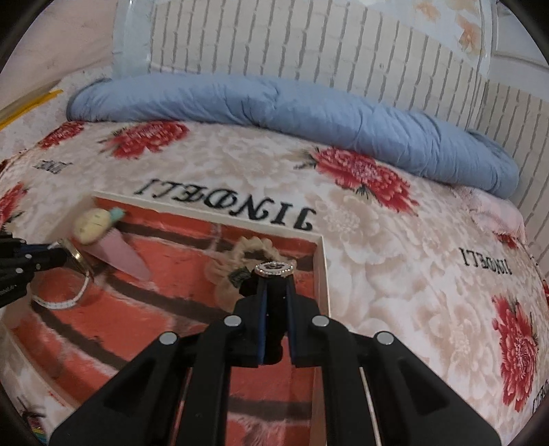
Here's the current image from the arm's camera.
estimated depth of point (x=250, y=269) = 7.7 inches
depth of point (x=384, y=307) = 7.8 inches
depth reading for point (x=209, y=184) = 12.6 inches
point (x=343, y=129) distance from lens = 20.1 inches
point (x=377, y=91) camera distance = 29.6 inches
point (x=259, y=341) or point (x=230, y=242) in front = point (x=259, y=341)
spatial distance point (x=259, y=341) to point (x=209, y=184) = 11.5 inches
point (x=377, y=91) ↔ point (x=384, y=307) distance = 38.2 inches
